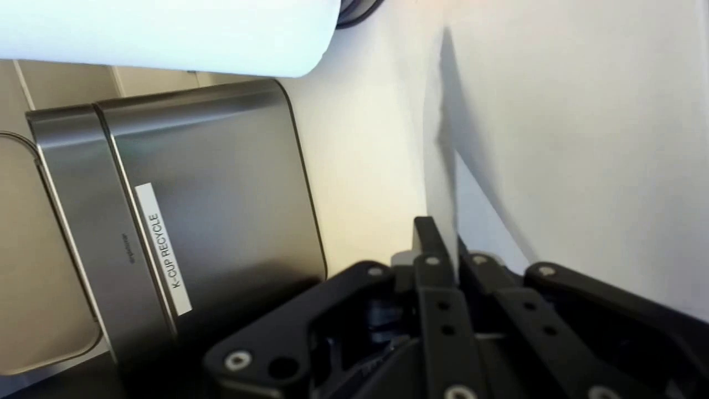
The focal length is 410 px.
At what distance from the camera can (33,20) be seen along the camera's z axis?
0.186m

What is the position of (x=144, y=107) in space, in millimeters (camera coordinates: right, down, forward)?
(-179, -79, 341)

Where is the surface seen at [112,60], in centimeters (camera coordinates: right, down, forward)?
(-13.7, -7.9, 22.8)

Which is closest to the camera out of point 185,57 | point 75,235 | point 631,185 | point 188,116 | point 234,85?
point 631,185

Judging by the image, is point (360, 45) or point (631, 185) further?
point (360, 45)

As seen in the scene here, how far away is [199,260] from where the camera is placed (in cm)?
36.5

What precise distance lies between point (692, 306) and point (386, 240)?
21.2cm

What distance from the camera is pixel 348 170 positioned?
0.371 m

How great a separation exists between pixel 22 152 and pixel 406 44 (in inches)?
14.86

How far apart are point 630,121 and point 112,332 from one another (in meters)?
0.380

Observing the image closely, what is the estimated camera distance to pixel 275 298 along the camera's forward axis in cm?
42.2

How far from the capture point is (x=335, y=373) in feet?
0.349

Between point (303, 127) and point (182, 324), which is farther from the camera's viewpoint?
point (303, 127)

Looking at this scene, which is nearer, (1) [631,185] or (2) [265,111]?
(1) [631,185]

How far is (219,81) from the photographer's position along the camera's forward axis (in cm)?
54.5

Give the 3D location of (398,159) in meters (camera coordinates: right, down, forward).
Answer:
(0.032, -0.032, 0.316)

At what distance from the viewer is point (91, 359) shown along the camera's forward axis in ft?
1.392

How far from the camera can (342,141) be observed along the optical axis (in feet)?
1.202

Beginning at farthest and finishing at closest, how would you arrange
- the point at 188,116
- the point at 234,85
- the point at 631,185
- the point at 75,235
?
1. the point at 234,85
2. the point at 188,116
3. the point at 75,235
4. the point at 631,185

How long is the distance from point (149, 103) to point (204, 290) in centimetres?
17.0

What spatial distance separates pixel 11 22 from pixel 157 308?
0.239 meters

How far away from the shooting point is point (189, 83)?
0.599 m

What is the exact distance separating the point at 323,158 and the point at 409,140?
11.9 cm
